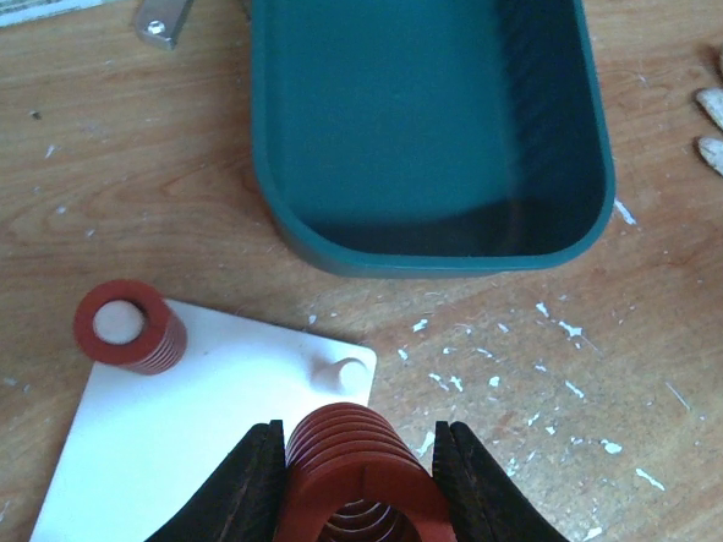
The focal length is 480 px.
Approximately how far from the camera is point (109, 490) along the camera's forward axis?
0.189 meters

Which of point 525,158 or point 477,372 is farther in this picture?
point 525,158

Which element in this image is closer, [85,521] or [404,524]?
[404,524]

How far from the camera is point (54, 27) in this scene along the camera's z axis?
25.0 cm

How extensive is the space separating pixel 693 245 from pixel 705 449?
0.124 meters

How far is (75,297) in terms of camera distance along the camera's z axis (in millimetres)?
219

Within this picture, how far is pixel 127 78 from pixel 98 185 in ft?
0.205

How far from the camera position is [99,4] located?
25.7cm

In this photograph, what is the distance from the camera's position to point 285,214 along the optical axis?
0.596 ft

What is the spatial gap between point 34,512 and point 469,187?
259mm

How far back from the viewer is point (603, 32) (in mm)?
335

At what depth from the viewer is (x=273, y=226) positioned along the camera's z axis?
24.8cm

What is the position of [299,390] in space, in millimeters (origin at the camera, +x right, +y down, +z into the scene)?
(-28, 54, 214)

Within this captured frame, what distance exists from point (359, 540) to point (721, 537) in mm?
266

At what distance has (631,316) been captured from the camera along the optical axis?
10.97 inches

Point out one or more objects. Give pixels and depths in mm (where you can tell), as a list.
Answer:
- white base plate [190, 456]: 198 mm
- smaller red spring [130, 327]: 154 mm
- bare white peg [348, 374]
- teal tray [423, 244]: 260 mm
- large red spring [354, 470]: 81 mm

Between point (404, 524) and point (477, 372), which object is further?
point (477, 372)

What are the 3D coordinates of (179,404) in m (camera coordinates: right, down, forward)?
(-0.078, 0.057, 0.203)
